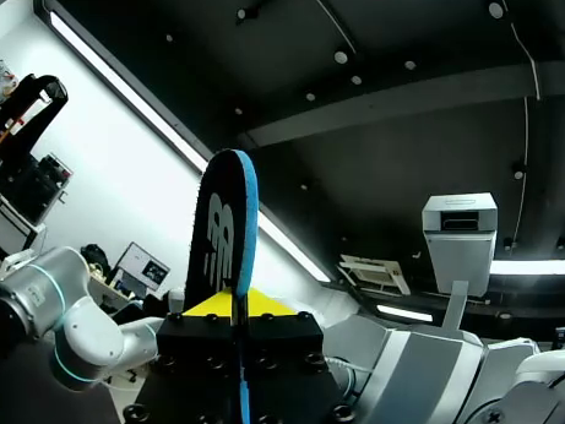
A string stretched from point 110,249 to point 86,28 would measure 264 centimeters.
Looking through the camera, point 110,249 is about 249 centimeters away.
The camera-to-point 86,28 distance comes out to 171 centimeters.
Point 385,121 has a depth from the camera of 229 centimeters.
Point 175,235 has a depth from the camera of 307 centimeters.
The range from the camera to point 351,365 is 48 centimeters.
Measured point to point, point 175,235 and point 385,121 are 275 centimeters apart.
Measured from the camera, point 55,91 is 133 centimeters away.
